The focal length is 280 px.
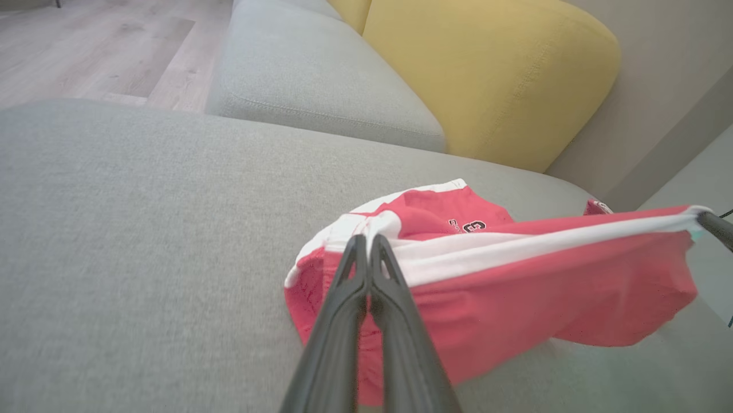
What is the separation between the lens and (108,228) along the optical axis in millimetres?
210

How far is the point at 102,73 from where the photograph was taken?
103.6 cm

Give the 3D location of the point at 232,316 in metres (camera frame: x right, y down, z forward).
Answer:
(-0.094, 0.068, 0.194)

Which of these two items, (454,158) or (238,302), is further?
(454,158)

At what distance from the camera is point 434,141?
0.71 meters

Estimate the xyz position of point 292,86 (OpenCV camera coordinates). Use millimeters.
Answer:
(-155, -276, 579)

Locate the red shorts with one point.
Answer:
[515,298]

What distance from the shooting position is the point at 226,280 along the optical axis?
0.21m

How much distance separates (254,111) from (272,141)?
20.5 centimetres

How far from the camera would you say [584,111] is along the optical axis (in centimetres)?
68.4

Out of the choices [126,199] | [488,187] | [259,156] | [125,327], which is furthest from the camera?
[488,187]

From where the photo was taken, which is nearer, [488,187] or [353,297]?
[353,297]

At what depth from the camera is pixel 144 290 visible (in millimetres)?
187

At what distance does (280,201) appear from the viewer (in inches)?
11.16

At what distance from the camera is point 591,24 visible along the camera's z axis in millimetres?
568

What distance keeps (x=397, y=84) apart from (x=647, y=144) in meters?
0.64

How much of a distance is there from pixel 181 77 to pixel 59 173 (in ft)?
4.06

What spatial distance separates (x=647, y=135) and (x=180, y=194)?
928 mm

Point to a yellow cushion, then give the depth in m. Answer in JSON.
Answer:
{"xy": [493, 74], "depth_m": 0.661}
